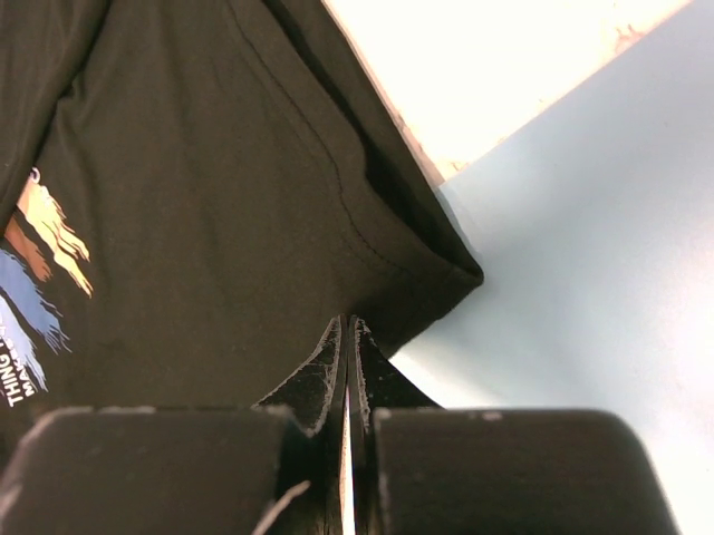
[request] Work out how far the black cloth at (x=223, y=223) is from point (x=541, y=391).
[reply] Best guess: 143 millimetres.
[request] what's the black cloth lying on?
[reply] It's lying on a pale, whitish surface.
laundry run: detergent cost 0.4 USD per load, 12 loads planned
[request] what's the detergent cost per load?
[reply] 0.4 USD
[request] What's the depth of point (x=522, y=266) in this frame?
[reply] About 126 millimetres.
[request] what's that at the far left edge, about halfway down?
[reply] It's a print of orange and blue brush strokes with some white lettering.
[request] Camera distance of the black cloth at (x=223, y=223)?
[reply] The black cloth at (x=223, y=223) sits about 194 millimetres away.
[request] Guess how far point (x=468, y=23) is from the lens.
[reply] Roughly 123 millimetres from the viewpoint.
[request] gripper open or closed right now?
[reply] closed
